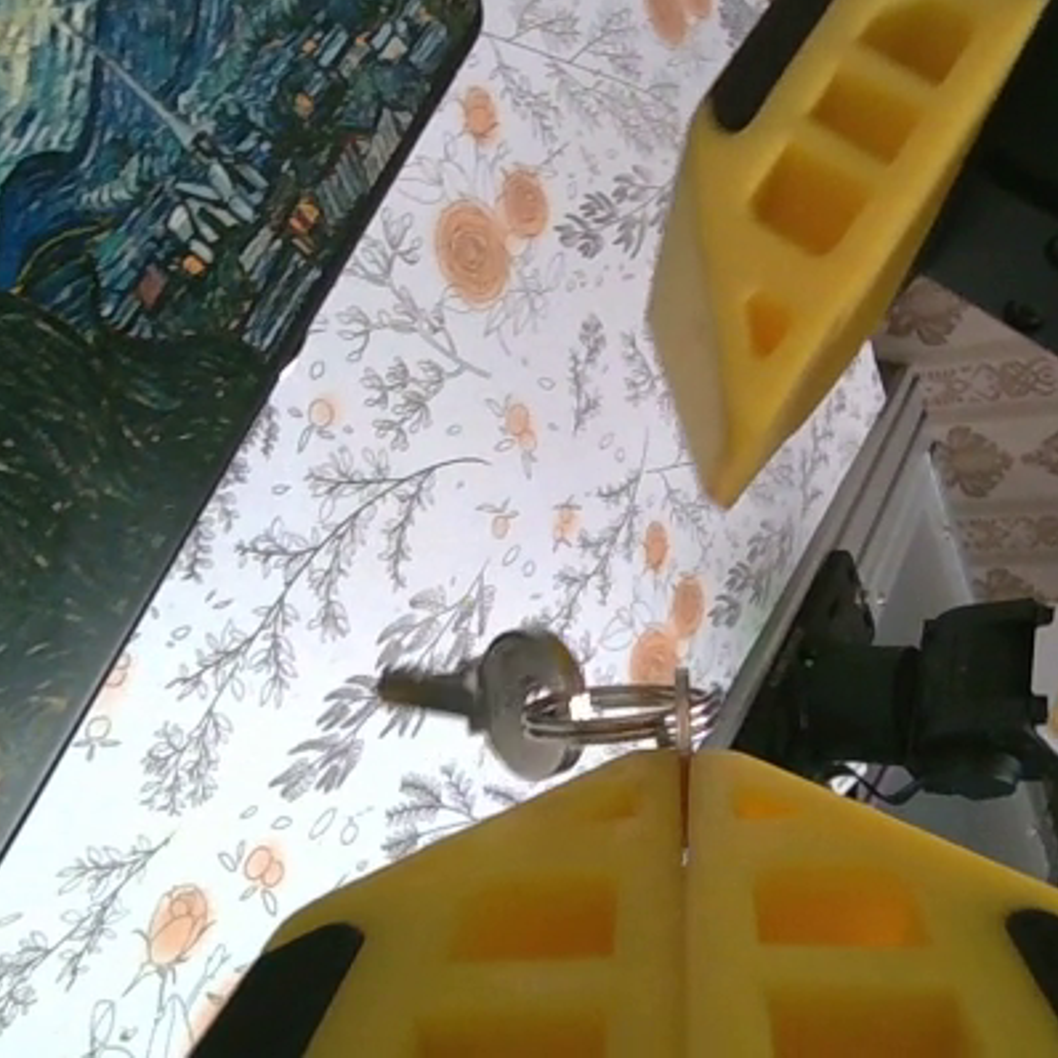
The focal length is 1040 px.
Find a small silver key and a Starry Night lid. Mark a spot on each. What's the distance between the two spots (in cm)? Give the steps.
Small silver key: pixel (527, 660), depth: about 38.3 cm
Starry Night lid: pixel (118, 94), depth: about 18.4 cm
Difference in the image plane: about 15.5 cm
Depth difference = 38.3 - 18.4 = 19.9 cm
Distance = sqrt(difference in the image plane^2 + depth difference^2) = sqrt(15.5^2 + 19.9^2) = 25.2 cm
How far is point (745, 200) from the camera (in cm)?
11.0
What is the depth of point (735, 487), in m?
0.107
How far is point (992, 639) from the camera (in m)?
0.503
